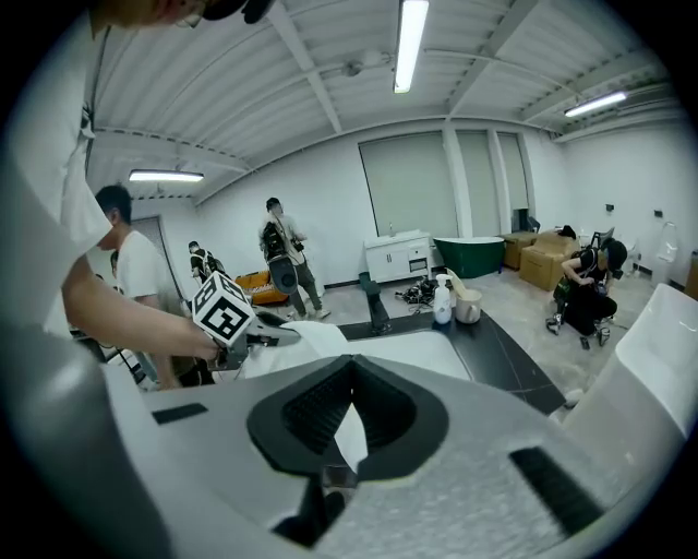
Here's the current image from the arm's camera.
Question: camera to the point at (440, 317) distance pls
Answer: About 0.52 m

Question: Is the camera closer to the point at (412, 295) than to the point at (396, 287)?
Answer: Yep

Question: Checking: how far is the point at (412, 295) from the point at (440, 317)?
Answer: About 1.69 m

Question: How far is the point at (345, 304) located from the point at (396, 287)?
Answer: About 0.88 m

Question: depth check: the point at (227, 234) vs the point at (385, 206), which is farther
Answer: The point at (227, 234)

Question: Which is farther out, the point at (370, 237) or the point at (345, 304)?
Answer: The point at (370, 237)

